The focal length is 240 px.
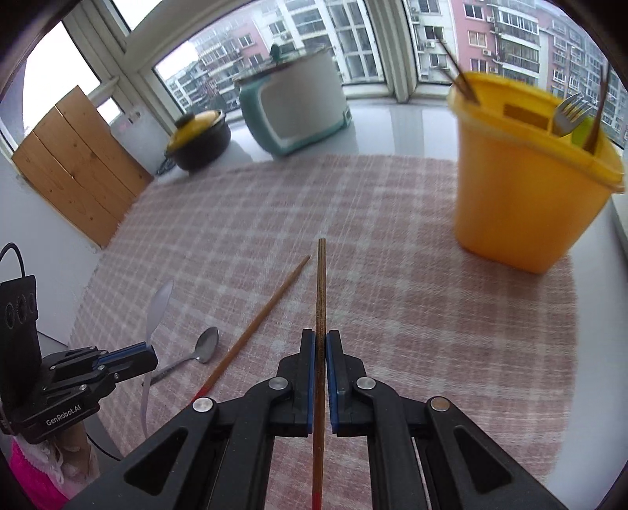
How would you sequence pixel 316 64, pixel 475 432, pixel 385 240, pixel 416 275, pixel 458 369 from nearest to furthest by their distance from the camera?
pixel 475 432 → pixel 458 369 → pixel 416 275 → pixel 385 240 → pixel 316 64

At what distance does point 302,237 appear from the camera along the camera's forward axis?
0.27 m

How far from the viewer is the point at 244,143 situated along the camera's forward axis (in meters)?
0.45

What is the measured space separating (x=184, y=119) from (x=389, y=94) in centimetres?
43.9

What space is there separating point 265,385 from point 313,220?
21.9 centimetres

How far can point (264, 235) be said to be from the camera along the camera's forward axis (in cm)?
28.6

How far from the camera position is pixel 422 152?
281mm

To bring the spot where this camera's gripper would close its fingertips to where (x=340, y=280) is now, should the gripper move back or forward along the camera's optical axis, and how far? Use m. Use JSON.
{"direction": "forward", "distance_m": 0.097}

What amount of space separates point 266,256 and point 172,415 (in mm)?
222

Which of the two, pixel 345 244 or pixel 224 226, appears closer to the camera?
pixel 345 244

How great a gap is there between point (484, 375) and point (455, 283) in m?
0.09

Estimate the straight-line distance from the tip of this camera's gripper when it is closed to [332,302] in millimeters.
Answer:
90

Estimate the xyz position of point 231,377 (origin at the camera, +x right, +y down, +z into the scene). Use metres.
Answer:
(-0.083, 0.102, 0.212)

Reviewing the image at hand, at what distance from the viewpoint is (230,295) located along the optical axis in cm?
26.0

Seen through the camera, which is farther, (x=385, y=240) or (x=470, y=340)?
(x=385, y=240)

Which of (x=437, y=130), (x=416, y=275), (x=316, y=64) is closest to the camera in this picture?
(x=416, y=275)

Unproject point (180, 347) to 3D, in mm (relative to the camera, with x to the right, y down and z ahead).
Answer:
(-163, 90, 248)

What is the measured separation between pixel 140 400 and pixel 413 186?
44.5cm

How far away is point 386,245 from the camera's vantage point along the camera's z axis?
22.9 centimetres

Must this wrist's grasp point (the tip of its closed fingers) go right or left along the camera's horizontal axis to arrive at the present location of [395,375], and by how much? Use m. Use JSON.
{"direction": "right", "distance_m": 0.061}

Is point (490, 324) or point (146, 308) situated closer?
point (490, 324)

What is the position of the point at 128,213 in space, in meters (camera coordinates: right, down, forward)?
(-0.543, -0.171, 0.526)

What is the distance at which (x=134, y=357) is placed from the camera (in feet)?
0.45

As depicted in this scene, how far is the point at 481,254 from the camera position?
0.19 meters

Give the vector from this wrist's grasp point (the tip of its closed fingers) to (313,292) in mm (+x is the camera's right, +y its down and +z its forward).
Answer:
(-4, -18, 100)

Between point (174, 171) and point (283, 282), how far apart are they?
0.54 m

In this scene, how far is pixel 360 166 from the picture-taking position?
0.29m
